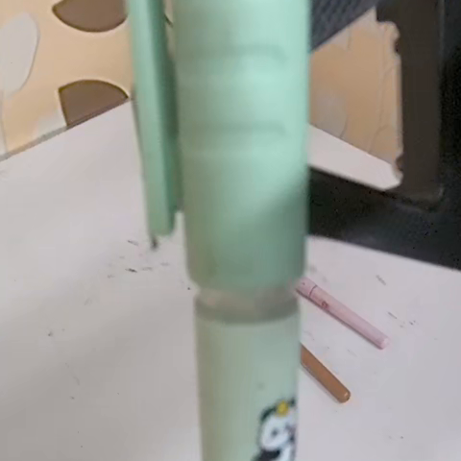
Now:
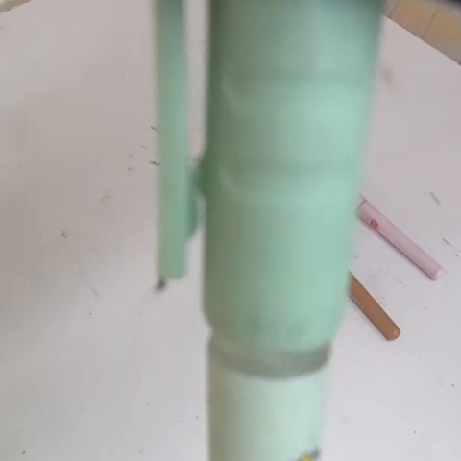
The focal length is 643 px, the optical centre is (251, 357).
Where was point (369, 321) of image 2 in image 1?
[322, 386]
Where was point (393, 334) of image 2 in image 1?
[345, 397]
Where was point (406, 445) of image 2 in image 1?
out of view
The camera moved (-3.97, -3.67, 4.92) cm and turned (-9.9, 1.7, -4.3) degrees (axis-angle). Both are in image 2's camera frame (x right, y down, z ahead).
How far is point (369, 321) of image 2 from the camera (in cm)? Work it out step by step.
Same point in image 1: (322, 386)
Lens distortion: small
Corrected for the turn = (322, 386) rotated by (9.9, -1.7, 4.3) degrees = (305, 279)
Shift in x = 305 - 369 = -64 px
Pixels from centre = 305 - 251 = 54 px
Depth = (focal length × move right - pixels from centre × move ahead) / shift = (643 × (-3.97) - 54 × 4.92) / (-64) = (-2552.71 - 265.68) / (-64) = -2818.39 / (-64) = 44.0 cm
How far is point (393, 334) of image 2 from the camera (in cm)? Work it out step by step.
Same point in image 1: (345, 397)
Lens distortion: small
Corrected for the turn = (345, 397) rotated by (9.9, -1.7, 4.3) degrees = (327, 292)
Shift in x = 327 - 393 = -66 px
Pixels from centre = 327 - 251 = 76 px
Depth = (focal length × move right - pixels from centre × move ahead) / shift = (643 × (-3.97) - 76 × 4.92) / (-66) = (-2552.71 - 373.92) / (-66) = -2926.63 / (-66) = 44.3 cm
